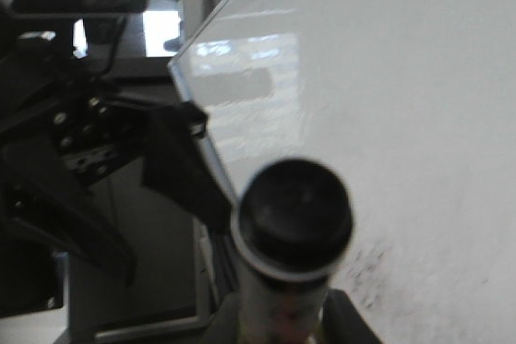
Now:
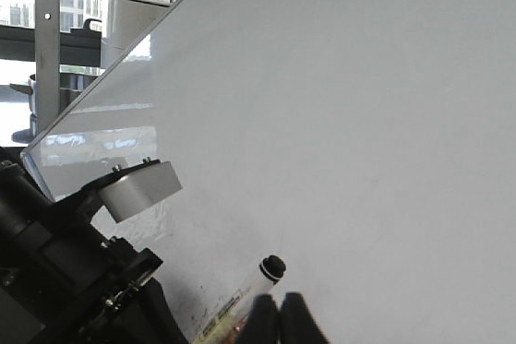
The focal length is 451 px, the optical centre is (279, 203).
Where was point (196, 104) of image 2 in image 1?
[351, 2]
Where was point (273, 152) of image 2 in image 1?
[455, 61]
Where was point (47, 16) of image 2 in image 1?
out of view
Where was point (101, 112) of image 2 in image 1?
[244, 18]
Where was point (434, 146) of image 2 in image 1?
out of view
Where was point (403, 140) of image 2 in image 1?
out of view
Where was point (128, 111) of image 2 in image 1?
[273, 15]
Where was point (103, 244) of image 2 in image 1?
moved
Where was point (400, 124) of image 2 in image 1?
out of view
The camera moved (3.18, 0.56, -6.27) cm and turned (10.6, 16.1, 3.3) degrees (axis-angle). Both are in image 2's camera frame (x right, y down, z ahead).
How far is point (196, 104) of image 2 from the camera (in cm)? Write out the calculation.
Same point in image 1: (351, 2)
Lens distortion: small
Corrected for the turn = (351, 2) rotated by (-10.6, -16.1, -3.3) degrees = (214, 96)
Shift in x = 214 - 196 = 18 px
Pixels from centre = 214 - 279 = -65 px
Depth = (focal length * move right - pixels from centre * move ahead) / shift = (451 * 3.18 - (-65) * (-6.27)) / 18 = (1434.18 - 407.55) / 18 = 1026.63 / 18 = 57.0 cm
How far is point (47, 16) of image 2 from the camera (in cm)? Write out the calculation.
Same point in image 1: out of view, so can't triangulate
Depth ~ 78.7 cm
